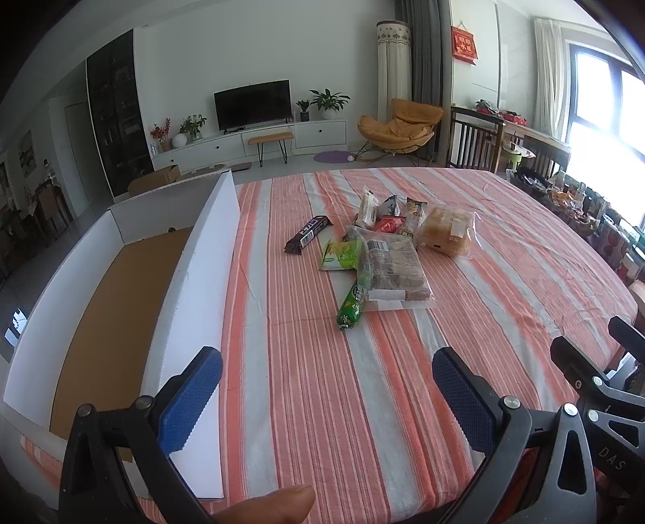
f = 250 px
<question>Camera-to-white cardboard box at (202,262) range? Measure in centimetres. No need to be exact. Just the number.</question>
<answer>23</answer>
<question>What's the z-distance of the spot at pixel (198,173) from the camera? Measure in centimetres. No need to be exact. Just the number.</question>
<answer>231</answer>
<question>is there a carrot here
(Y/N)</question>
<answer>N.</answer>
<question>So how far is the spot at pixel (506,227) from the striped cloth at (504,282)? Measure in centimetres. No need to be exact. Just the number.</question>
<answer>20</answer>
<question>Find the depth of the green sausage stick. Measure in centimetres. No need to be exact. Just the number.</question>
<answer>27</answer>
